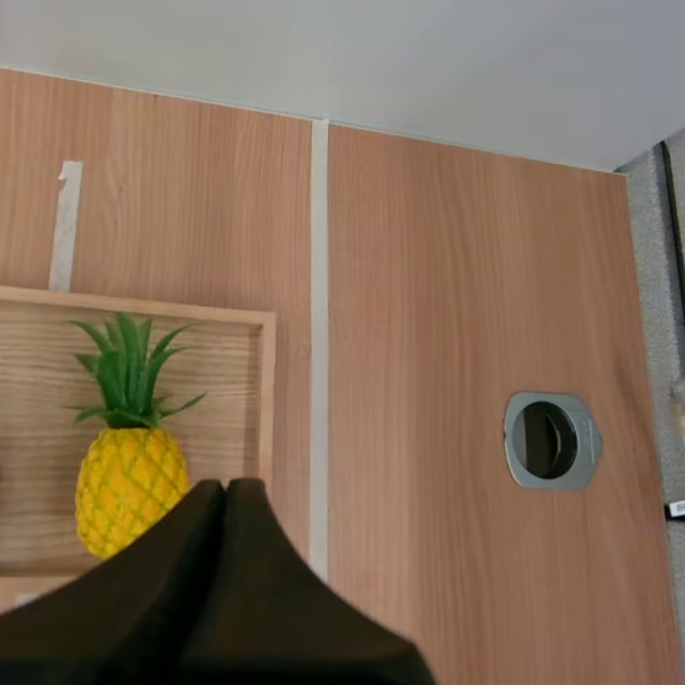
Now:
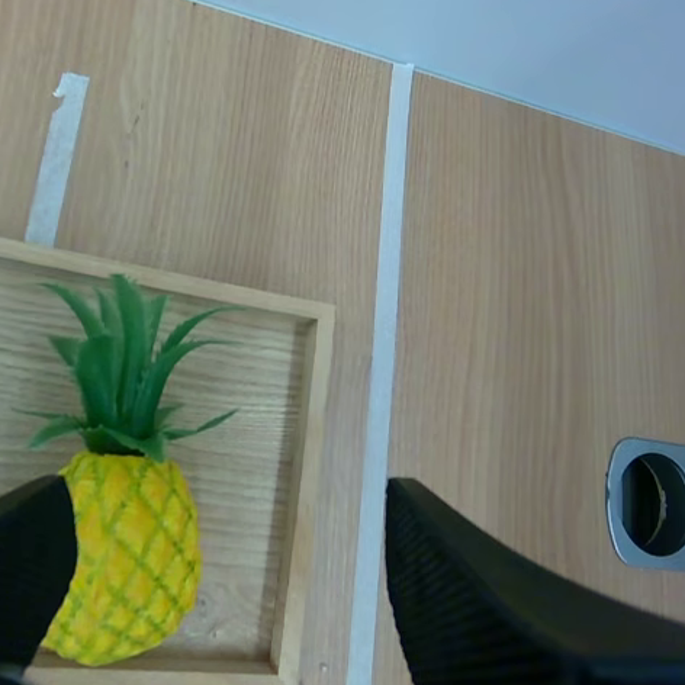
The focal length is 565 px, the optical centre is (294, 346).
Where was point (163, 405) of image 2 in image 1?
[157, 395]
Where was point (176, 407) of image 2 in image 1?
[167, 396]
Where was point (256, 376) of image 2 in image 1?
[223, 369]
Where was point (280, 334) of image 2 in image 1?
[238, 337]
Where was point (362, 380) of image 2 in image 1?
[304, 366]
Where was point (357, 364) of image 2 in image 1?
[300, 354]
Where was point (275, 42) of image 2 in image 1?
[219, 117]
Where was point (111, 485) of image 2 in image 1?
[126, 447]
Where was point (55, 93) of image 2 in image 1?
[60, 177]
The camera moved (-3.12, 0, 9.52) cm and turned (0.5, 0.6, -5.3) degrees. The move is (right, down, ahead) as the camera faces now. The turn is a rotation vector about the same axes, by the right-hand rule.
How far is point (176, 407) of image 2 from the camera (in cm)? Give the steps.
In image 1: (167, 396)
Lens distortion: small
Corrected for the turn = (167, 396) rotated by (-0.5, -0.6, 5.3) degrees = (156, 389)
Disparity in x = 156 − 176 = -20 px
Pixels from centre = 156 − 294 = -138 px
Depth = (focal length × move right − pixels from centre × move ahead) / disparity = (565 × (-3.12) − (-138) × 9.52) / (-20) = (-1762.8 − (-1313.76)) / (-20) = -449.04 / (-20) = 22.5 cm
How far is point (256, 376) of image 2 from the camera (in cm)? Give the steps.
In image 1: (223, 369)
Lens distortion: small
Corrected for the turn = (223, 369) rotated by (-0.5, -0.6, 5.3) degrees = (215, 367)
Disparity in x = 215 − 256 = -41 px
Pixels from centre = 215 − 294 = -79 px
Depth = (focal length × move right − pixels from centre × move ahead) / disparity = (565 × (-3.12) − (-79) × 9.52) / (-41) = (-1762.8 − (-752.08)) / (-41) = -1010.72 / (-41) = 24.7 cm
